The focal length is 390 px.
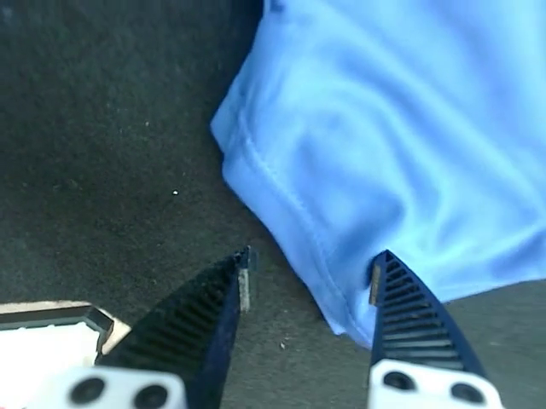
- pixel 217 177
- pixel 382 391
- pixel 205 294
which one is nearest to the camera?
pixel 382 391

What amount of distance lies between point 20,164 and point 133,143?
0.148 feet

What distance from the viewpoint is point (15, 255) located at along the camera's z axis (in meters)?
0.17

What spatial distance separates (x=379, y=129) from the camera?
0.425ft

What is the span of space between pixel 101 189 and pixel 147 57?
0.179 feet

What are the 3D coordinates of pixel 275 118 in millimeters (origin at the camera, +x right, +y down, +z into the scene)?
(2, -26, 127)

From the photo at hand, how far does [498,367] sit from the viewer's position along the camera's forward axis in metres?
0.18

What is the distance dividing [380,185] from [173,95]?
0.08 meters

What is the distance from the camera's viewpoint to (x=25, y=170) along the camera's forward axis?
0.15 metres

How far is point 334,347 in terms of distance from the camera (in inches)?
7.22

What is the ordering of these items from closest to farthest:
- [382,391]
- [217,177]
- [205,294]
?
[382,391] → [205,294] → [217,177]

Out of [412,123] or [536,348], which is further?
[536,348]

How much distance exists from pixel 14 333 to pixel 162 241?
3.66 inches

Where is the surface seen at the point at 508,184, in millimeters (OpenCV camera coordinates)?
(82, -5, 133)

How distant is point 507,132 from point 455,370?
0.273ft

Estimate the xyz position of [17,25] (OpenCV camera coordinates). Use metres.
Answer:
(-0.080, -0.055, 0.123)

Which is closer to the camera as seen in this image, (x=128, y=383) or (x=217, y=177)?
(x=128, y=383)

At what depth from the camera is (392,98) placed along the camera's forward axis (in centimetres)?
12.6

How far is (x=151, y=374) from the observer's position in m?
0.08

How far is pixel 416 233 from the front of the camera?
13.9 cm

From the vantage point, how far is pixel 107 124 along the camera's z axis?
0.449ft

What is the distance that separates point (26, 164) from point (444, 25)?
15.2 centimetres

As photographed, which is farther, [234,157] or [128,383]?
[234,157]
